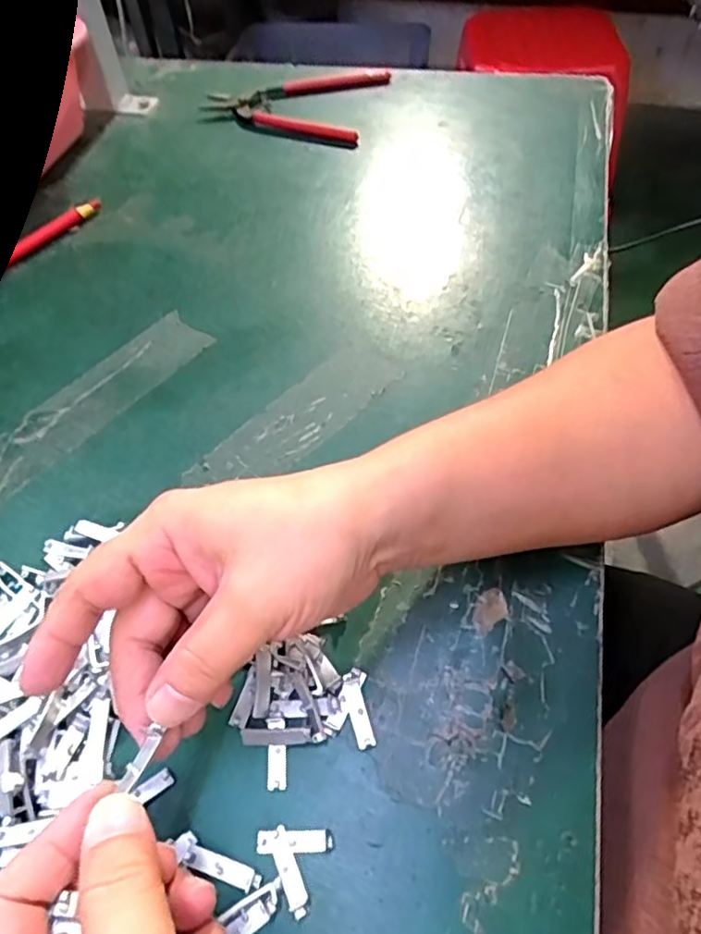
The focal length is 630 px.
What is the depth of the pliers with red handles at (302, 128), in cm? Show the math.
Endpoints: (203, 108), (390, 73)
True size ≈ 16.7 cm
Size in the image = √((390 − 203)² + (108 − 73)²) = 190 px
Distance from the camera = focal length × true size / size in the image = 630 × 16.7 / 190 = 55.4 cm
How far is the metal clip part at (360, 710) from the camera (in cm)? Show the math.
Endpoints: (352, 669), (364, 750)
True size ≈ 3.4 cm
Size in the image = √((364 − 352)² + (750 − 669)²) = 82 px
Distance from the camera = focal length × true size / size in the image = 630 × 3.4 / 82 = 26.1 cm
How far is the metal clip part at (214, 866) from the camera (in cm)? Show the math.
Endpoints: (172, 840), (256, 890)
True size ≈ 3.6 cm
Size in the image = √((256 − 172)² + (890 − 840)²) = 98 px
Distance from the camera = focal length × true size / size in the image = 630 × 3.6 / 98 = 23.1 cm
